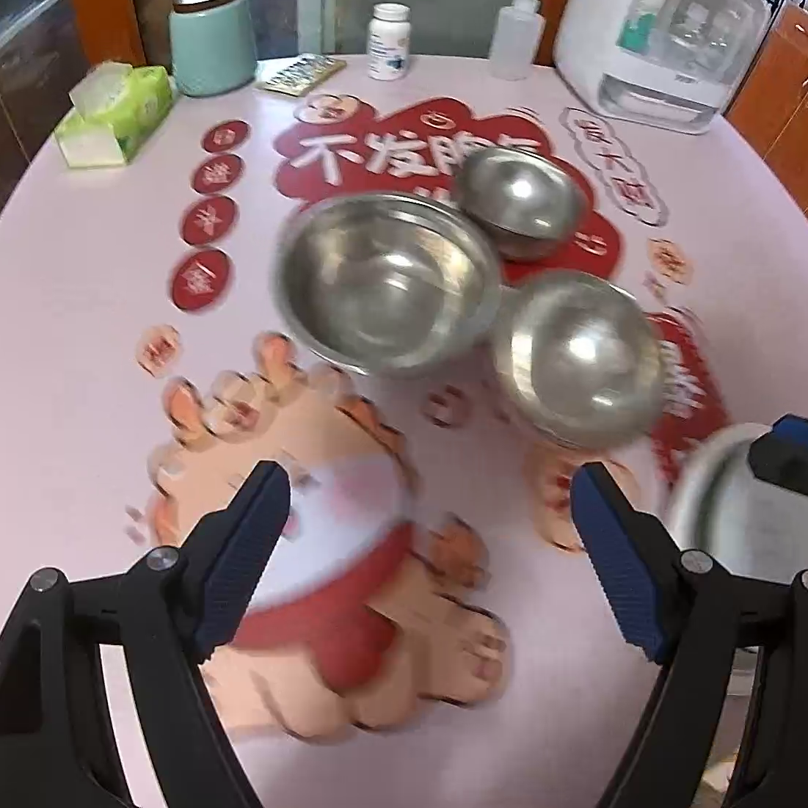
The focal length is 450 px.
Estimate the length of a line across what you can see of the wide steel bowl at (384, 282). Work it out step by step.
Physical size ≈ 15.2 cm
Edge pixels: (273, 279), (500, 289)
Size in pixels = √((500 - 273)² + (289 - 279)²) = 227 px
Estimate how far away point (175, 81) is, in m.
0.444
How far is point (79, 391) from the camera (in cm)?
27.1
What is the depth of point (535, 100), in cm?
53.1
